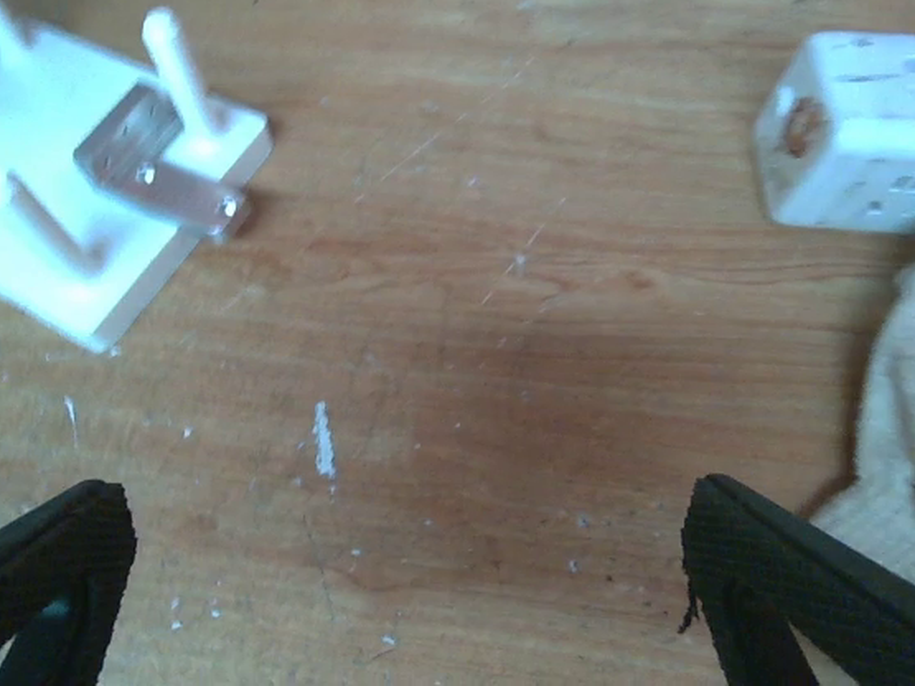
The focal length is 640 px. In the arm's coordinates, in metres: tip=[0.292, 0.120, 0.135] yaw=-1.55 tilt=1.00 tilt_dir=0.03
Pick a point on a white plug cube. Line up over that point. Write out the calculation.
White plug cube: pixel (844, 126)
Spot straight below the gripper: (422, 588)
Offset right in the image ≈ 0.146 m
Offset up in the image ≈ 0.136 m
Image right, in the arm's axes = (cos(yaw), sin(yaw)) = (cos(-1.55), sin(-1.55)) = (0.021, -1.000)
Image up, in the arm's axes = (-sin(yaw), cos(yaw)) = (1.000, 0.021)
Move = offset right * image right + offset up * image up = 0.146 * (0.021, -1.000) + 0.136 * (1.000, 0.021) = (0.139, -0.143) m
New position = tip + move = (0.292, 0.120) + (0.139, -0.143) = (0.431, -0.023) m
Length of the move = sqrt(0.139^2 + (-0.143)^2) = 0.199 m
Lined up to begin with (within 0.02 m)? 0.199 >= 0.02, so no
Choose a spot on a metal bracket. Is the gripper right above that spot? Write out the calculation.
Metal bracket: pixel (119, 157)
Spot straight below the gripper: (422, 588)
Offset right in the image ≈ -0.121 m
Offset up in the image ≈ 0.158 m
Image right, in the arm's axes = (cos(yaw), sin(yaw)) = (cos(-1.55), sin(-1.55)) = (0.021, -1.000)
Image up, in the arm's axes = (-sin(yaw), cos(yaw)) = (1.000, 0.021)
Move = offset right * image right + offset up * image up = -0.121 * (0.021, -1.000) + 0.158 * (1.000, 0.021) = (0.155, 0.124) m
New position = tip + move = (0.292, 0.120) + (0.155, 0.124) = (0.447, 0.244) m
Length of the move = sqrt(0.155^2 + 0.124^2) = 0.198 m
Lined up (within 0.02 m)? 0.198 >= 0.02, so no
